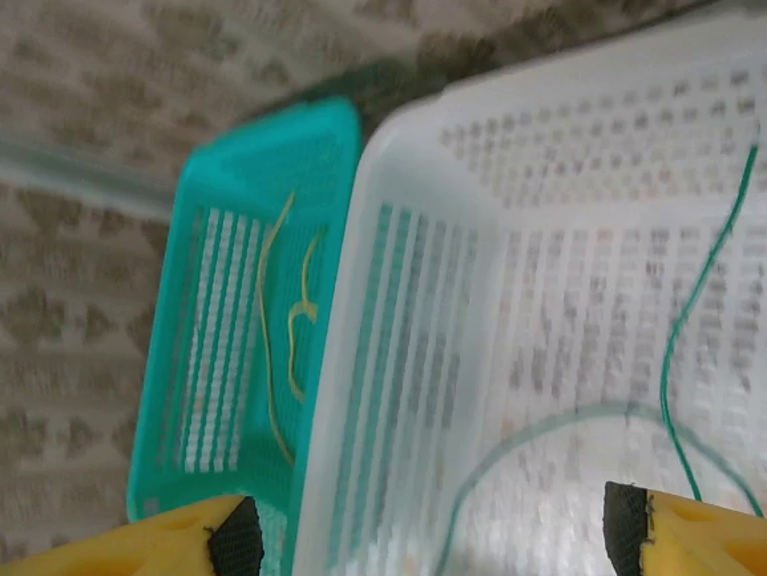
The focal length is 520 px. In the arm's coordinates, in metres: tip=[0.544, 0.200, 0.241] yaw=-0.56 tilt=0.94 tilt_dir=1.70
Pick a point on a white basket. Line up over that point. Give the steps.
White basket: at (539, 206)
Going straight down, the gripper lands at: (725, 464)
Error right in the image ≈ -0.083 m
Error up in the image ≈ 0.158 m
Image right, in the arm's axes = (cos(yaw), sin(yaw)) = (cos(-0.56), sin(-0.56)) = (0.847, -0.531)
Image up, in the arm's axes = (-sin(yaw), cos(yaw)) = (0.531, 0.847)
Move = error right · image right + error up · image up = -0.083 · (0.847, -0.531) + 0.158 · (0.531, 0.847) = (0.014, 0.178) m
Target = tip + move = (0.544, 0.200) + (0.014, 0.178) = (0.558, 0.378) m
Length of the move = √(0.014² + 0.178²) = 0.179 m
Lined up to begin with (within 0.02 m)? 0.179 ≥ 0.02, so no
